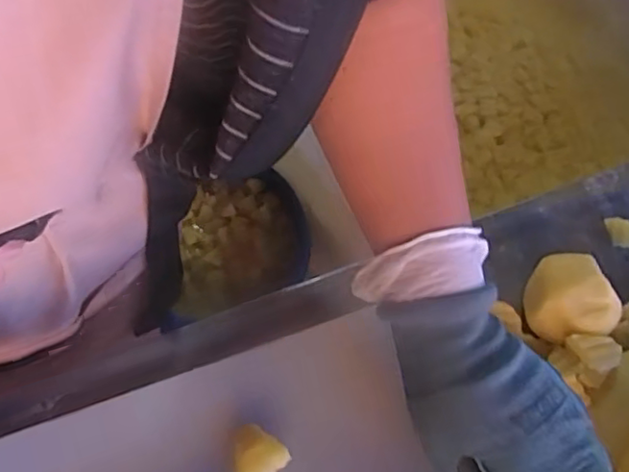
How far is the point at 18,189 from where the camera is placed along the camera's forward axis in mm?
181

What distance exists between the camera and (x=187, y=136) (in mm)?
242

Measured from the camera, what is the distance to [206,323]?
0.397 metres

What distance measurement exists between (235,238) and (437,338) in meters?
0.688

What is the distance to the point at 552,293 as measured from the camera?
0.417m

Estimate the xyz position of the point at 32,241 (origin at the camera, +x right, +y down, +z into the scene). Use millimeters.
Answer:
(-138, 4, 290)

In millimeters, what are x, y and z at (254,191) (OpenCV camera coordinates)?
(-101, -66, 1002)

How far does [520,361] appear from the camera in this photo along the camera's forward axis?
315 mm

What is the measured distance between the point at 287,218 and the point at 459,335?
0.686 meters

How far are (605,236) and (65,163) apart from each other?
1.381ft

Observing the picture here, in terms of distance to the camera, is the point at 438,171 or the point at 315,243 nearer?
the point at 438,171

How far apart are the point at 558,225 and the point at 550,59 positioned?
2.496ft

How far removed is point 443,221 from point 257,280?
2.119 ft

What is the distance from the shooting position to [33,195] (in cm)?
18.6

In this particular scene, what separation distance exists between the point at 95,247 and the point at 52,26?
196 mm

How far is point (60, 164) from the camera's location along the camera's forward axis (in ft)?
0.603

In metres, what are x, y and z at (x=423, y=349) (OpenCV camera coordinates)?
(0.053, 0.059, 0.315)

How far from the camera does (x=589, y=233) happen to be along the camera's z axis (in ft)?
1.601

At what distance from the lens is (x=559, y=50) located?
45.36 inches
